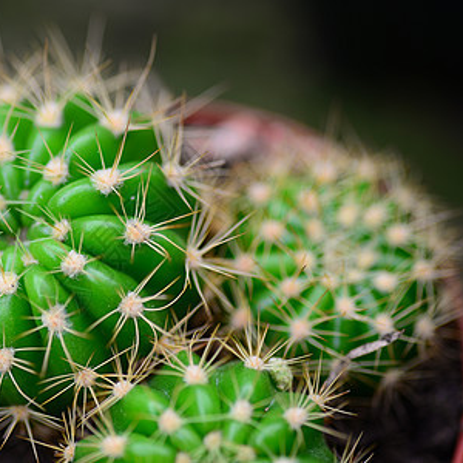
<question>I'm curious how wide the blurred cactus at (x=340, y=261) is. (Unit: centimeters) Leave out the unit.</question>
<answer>4.4</answer>
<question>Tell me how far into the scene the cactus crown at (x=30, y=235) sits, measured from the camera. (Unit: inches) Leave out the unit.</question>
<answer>6.5</answer>
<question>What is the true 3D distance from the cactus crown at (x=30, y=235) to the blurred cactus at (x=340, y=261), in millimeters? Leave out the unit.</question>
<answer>54</answer>
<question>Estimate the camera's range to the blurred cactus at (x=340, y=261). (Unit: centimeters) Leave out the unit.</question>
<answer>18.2</answer>
